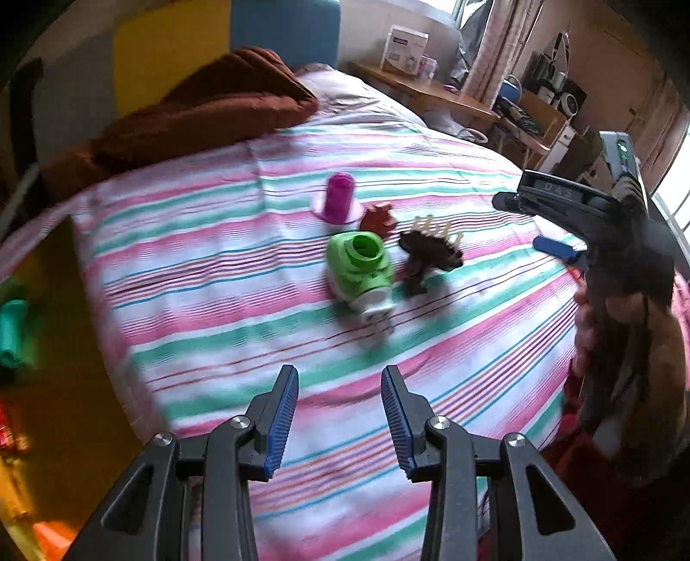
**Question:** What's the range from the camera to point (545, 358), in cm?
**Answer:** 22.3

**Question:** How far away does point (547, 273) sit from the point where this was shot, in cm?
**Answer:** 30.2

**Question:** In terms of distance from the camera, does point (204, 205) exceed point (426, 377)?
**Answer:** Yes.

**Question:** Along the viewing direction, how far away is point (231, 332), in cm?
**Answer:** 18.7

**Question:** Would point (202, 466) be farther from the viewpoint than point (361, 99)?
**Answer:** No.

